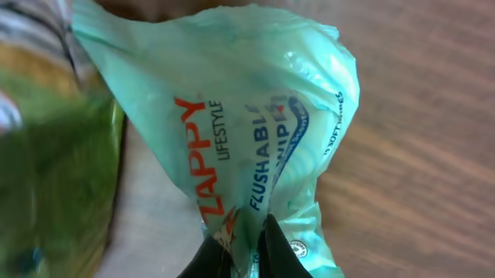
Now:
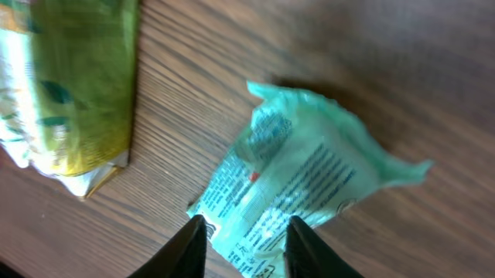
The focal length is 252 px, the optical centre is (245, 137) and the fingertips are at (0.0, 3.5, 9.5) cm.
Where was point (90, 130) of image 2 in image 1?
[61, 262]
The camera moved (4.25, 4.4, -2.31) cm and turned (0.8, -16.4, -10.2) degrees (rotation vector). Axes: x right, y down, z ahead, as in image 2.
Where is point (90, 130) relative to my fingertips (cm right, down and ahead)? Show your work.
In image 1: (61, 262)
Lens distortion: small
Corrected for the turn = (61, 262) rotated by (-0.8, 16.4, 10.2) degrees = (138, 223)
Disparity in y = 223 - 130 = 93 px
Pixels from centre = 223 - 137 = 86 px
Depth = (focal length × move down - pixels from centre × move ahead) / disparity = (252 × 4.4 - 86 × (-2.31)) / 93 = (1108.8 - (-198.66)) / 93 = 1307.46 / 93 = 14.1 cm
Right of the camera = (x - centre x) × depth / focal length = (90 - 245) × 14.1 / 252 = -8.7 cm
Down from the camera = (y - centre y) × depth / focal length = (130 - 137) × 14.1 / 252 = -0.4 cm
From the fingertips = (right, down, depth) - fingertips = (-8.7, -0.4, 14.1) - (0.0, 3.5, 9.5) = (-8.7, -3.9, 4.6) cm
Between the fingers? no
